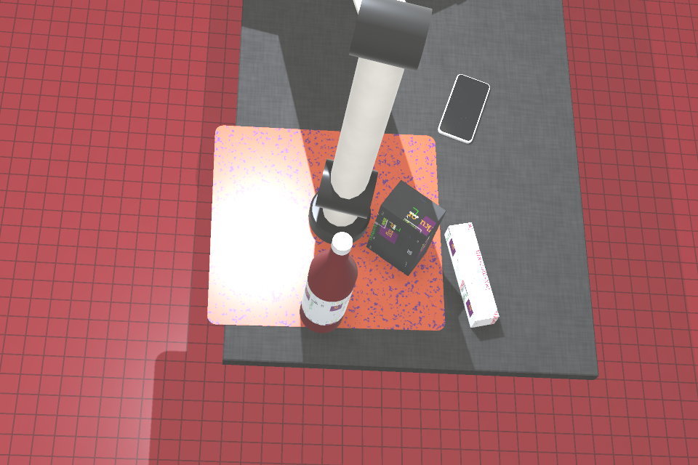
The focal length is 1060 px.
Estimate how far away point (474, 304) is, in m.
1.83
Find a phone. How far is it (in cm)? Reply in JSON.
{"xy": [464, 108], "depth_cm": 203.1}
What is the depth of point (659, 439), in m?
2.78
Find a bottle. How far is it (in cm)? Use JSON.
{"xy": [329, 285], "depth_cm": 163.6}
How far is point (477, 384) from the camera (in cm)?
278.0
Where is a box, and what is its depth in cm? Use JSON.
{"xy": [471, 275], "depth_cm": 185.5}
